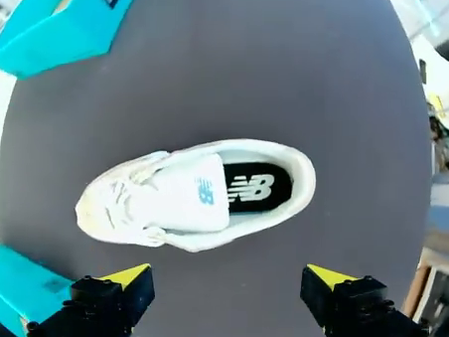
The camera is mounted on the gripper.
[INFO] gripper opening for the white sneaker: 87 millimetres
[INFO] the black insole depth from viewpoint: 230 millimetres
